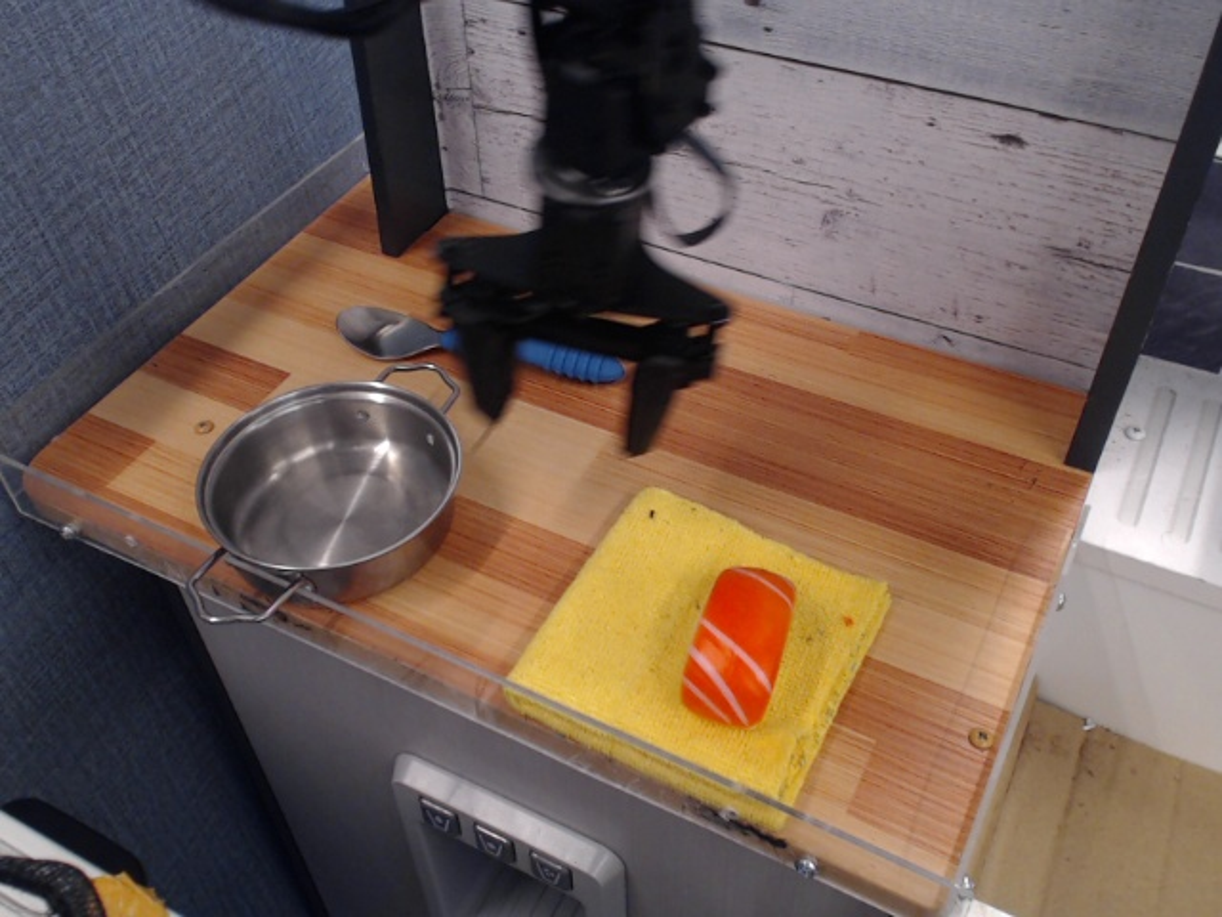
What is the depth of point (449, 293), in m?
0.404
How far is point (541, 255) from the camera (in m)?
0.374
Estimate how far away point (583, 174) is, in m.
0.349
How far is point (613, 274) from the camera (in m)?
0.372
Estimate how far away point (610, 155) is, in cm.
33.9
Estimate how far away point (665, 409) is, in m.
0.405
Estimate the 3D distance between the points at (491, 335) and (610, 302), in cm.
4.5
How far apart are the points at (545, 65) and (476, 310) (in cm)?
8.7
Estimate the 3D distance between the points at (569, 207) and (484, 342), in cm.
6.6
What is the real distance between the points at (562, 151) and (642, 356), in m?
0.076
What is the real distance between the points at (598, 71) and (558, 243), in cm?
6.0
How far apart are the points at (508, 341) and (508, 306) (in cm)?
2.2
